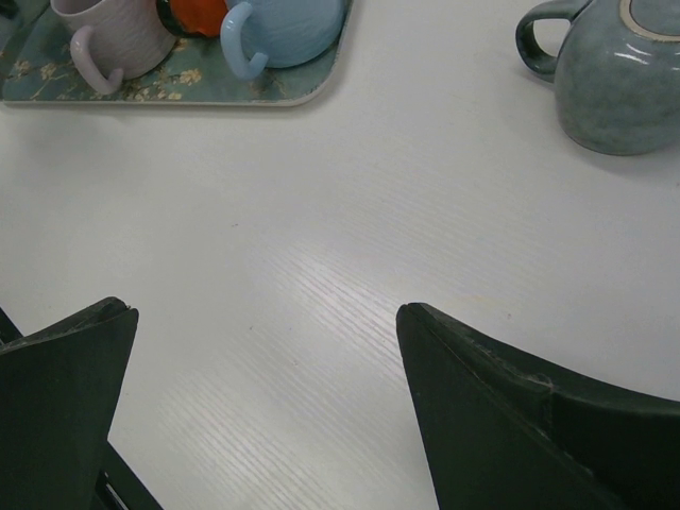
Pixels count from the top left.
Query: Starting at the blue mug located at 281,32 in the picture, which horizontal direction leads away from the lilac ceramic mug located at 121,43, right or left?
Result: right
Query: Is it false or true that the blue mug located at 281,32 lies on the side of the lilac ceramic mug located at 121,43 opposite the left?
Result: true
